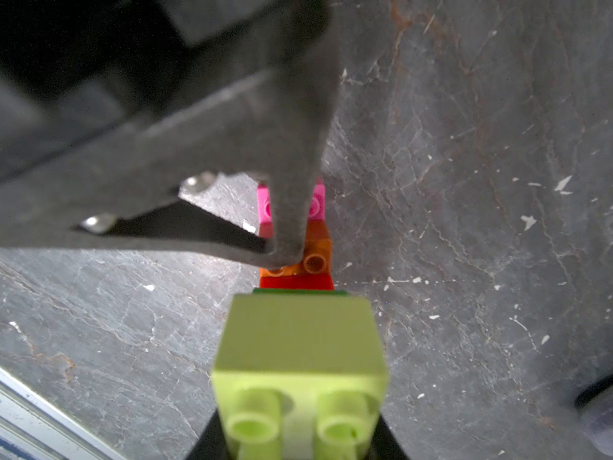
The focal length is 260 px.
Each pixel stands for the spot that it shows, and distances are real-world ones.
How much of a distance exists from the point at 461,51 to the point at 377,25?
0.134ft

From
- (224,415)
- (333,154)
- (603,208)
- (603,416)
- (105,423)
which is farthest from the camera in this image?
(603,416)

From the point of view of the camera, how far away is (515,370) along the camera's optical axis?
224 millimetres

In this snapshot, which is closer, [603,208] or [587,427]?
[603,208]

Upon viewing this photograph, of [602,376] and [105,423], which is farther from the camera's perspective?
[602,376]

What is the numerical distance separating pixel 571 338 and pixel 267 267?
26.5cm

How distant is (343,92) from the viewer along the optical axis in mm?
120

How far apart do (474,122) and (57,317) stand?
0.264 meters

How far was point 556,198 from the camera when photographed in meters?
0.155

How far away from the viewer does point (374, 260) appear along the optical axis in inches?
6.37

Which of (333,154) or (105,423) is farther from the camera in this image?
(105,423)

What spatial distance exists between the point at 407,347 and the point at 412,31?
18.7 centimetres

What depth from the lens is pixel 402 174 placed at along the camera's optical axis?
14.0cm

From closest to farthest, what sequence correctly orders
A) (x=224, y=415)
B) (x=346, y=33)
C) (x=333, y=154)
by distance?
(x=224, y=415) < (x=346, y=33) < (x=333, y=154)

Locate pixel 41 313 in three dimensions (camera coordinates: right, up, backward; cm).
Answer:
(-16.5, -4.9, -15.6)

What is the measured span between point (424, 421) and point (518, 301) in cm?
14.0

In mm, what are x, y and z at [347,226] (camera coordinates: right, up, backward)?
(24, 2, -150)

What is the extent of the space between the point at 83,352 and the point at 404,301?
0.222m

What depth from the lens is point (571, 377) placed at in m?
0.235

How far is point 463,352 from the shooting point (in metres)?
0.207

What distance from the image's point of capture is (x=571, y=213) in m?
0.160

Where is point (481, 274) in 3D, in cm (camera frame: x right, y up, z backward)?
(11.7, -2.8, -17.5)

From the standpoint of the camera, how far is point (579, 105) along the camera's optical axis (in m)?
0.134
